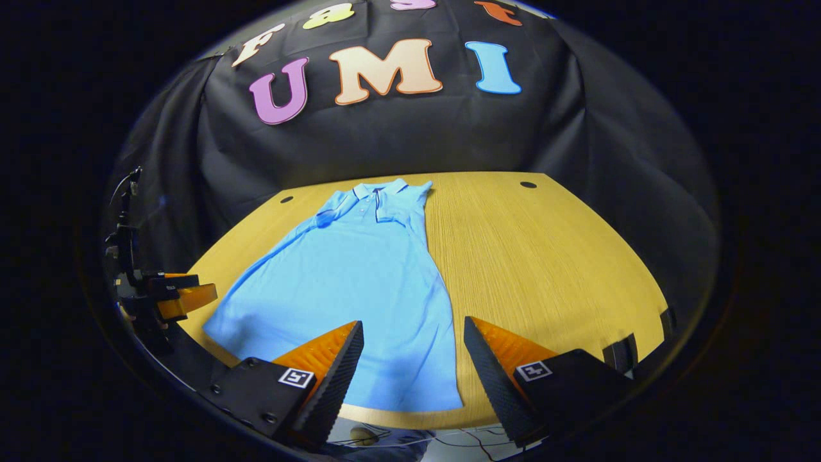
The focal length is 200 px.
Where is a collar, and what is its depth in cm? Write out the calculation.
Position in the image: (394, 187)
Endpoints: (353, 192), (406, 184)
Size in pixels = sqrt((406 - 353)^2 + (192 - 184)^2) = 54 px
Physical size ≈ 16.3 cm
Depth = focal length * physical size / size in pixels = 200 * 16.3 / 54 = 60.4 cm
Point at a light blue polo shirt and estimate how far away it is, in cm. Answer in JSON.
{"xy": [349, 270], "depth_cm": 32.5}
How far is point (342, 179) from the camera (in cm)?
73.4
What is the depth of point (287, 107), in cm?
48.9
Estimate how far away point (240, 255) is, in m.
0.389
